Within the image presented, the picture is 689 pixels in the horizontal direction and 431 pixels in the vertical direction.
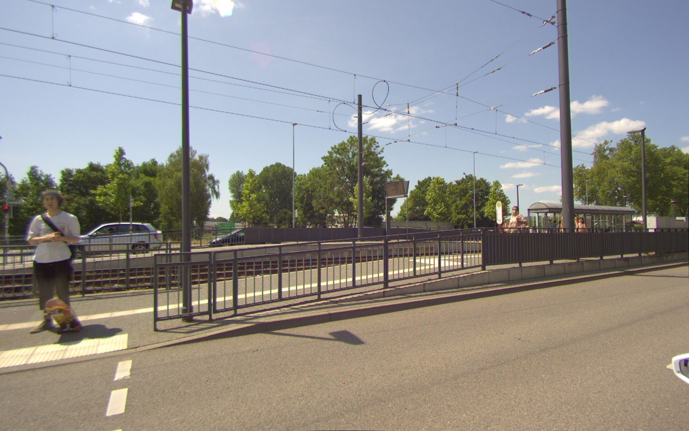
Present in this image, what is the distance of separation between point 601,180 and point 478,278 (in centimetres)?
7529

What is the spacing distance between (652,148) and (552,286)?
79.3 m

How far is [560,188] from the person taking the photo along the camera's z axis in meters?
11.1

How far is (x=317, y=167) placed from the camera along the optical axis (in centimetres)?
6847

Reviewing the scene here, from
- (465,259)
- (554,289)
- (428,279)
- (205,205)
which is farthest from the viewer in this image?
(205,205)

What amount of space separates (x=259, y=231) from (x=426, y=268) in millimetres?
12683

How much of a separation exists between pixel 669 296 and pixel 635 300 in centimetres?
96

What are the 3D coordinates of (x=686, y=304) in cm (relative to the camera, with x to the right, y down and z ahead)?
(624, 153, 649)

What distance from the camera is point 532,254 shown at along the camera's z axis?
928cm

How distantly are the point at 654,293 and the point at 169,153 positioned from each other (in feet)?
208

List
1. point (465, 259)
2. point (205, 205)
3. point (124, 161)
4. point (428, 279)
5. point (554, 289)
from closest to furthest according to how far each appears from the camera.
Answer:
point (428, 279) < point (554, 289) < point (465, 259) < point (124, 161) < point (205, 205)

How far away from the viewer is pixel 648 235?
1336 centimetres

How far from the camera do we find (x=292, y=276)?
7.80 m

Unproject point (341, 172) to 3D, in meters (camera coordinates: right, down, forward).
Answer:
(-0.90, -7.17, 57.60)

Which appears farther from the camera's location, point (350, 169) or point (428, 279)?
point (350, 169)

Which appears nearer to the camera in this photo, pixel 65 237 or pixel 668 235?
pixel 65 237

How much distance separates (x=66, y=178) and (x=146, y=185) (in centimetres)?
991

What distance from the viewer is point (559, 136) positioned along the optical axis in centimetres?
1112

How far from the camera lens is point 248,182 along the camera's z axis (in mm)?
36785

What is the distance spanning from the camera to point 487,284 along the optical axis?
7.46m

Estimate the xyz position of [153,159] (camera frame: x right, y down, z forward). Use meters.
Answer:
(-38.85, -11.26, 70.72)

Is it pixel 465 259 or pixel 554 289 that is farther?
pixel 465 259

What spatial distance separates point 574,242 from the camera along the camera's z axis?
411 inches
